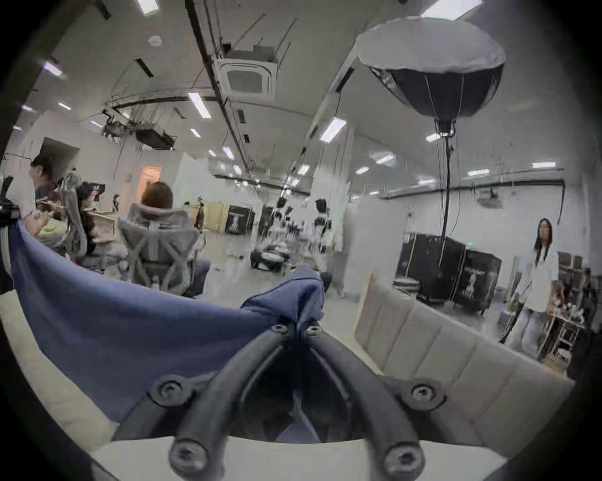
### If you measured straight from the spot at column 395, row 124 to the spot at column 282, row 198 with a ruler, what would you get, in feet? Number only.
14.7

### Is the spot at column 395, row 124 at a shallower depth than the spot at column 187, row 159?
yes

### Figure out the depth difference between the spot at column 401, row 214 and the closer spot at column 195, row 270
In feet, please. Number only.
5.0

### Estimate how far from the lens the spot at column 394, row 100 is. In feet, please. Number only.
11.0

### Which lies at the greater depth: the spot at column 282, row 198 or the spot at column 350, row 276?
spot at column 282, row 198

